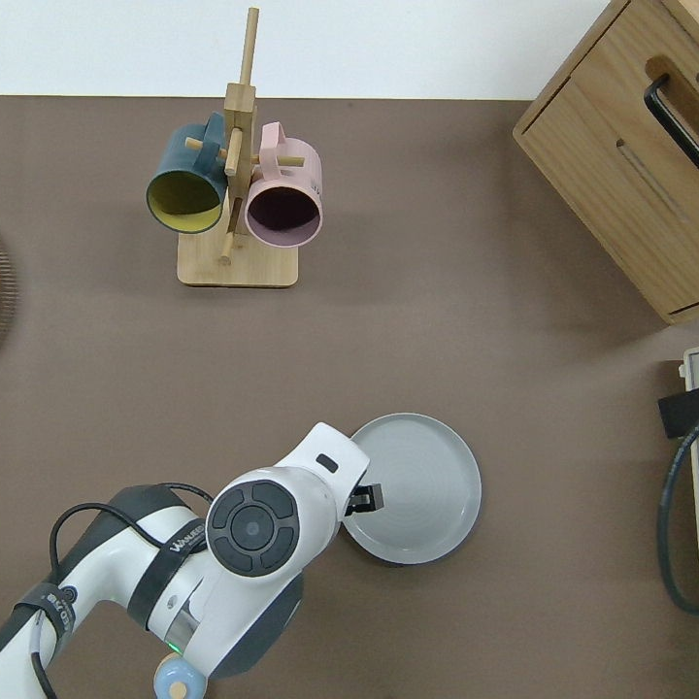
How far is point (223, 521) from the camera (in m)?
0.493
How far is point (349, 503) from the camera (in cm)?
71.8
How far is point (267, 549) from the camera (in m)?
0.483
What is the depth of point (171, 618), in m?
0.524
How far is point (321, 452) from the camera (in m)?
0.634
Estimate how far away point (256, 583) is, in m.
0.485
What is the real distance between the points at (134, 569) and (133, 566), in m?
0.002
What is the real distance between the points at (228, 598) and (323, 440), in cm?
19.1
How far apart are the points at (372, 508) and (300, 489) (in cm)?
22.5
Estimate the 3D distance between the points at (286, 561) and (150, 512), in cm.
13.3
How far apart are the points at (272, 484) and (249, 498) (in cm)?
2.1
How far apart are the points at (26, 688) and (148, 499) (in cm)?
17.4
